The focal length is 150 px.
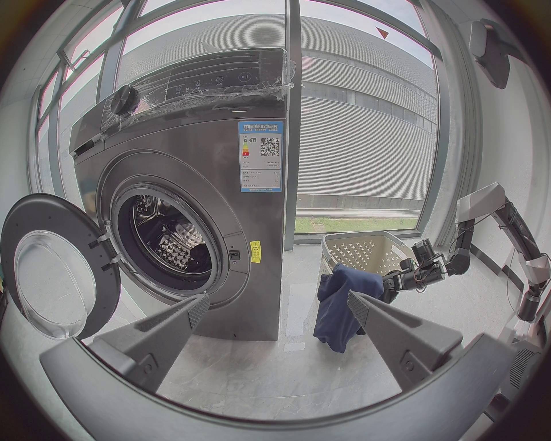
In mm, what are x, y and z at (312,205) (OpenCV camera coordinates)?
(276, -111, 1096)

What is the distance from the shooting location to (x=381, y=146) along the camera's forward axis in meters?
0.902

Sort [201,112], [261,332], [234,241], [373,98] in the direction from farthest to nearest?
[373,98]
[261,332]
[234,241]
[201,112]

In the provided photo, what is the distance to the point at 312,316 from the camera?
0.602 metres

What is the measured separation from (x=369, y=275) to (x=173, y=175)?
1.732ft

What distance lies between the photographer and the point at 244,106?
178 millimetres

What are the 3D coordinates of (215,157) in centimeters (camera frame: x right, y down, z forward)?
(-9.2, -9.7, 21.0)

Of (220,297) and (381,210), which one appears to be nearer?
(220,297)

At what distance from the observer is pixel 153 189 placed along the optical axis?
231 millimetres

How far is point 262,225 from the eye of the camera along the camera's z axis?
26.3 centimetres

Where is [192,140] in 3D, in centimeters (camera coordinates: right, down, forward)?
(-13.0, -12.4, 19.6)

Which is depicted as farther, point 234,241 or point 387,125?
point 387,125

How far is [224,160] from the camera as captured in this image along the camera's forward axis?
0.213 metres

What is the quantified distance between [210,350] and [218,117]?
735mm

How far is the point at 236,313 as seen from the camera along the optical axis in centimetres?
38.8

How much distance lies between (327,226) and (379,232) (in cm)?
57.1

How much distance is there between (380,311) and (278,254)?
0.774 ft

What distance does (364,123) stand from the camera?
0.834 meters

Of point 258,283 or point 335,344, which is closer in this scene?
point 258,283

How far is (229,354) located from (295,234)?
91.0 centimetres

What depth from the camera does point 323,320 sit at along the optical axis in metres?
0.409

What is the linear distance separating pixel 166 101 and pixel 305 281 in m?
0.906

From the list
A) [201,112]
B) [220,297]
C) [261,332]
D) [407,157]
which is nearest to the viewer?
[201,112]
